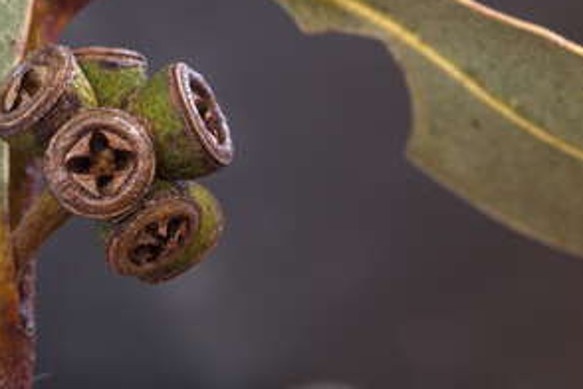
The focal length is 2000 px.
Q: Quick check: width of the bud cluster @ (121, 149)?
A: 1.5 centimeters
